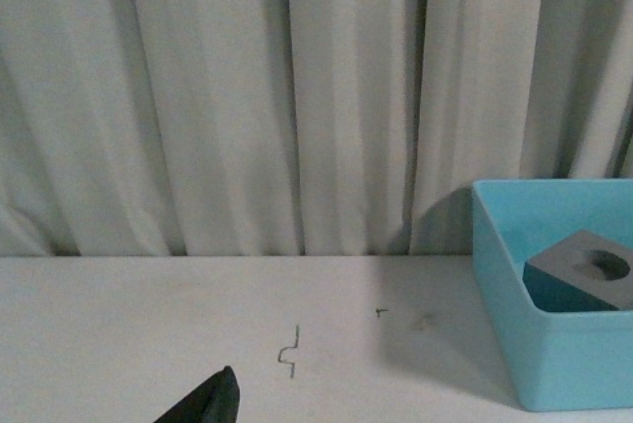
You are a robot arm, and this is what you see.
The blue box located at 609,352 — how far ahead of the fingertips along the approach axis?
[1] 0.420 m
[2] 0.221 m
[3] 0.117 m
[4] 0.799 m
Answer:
[2]
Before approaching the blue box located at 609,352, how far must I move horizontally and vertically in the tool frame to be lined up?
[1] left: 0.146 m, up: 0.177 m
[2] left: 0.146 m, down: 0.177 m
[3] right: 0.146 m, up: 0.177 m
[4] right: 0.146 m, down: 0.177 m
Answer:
[4]
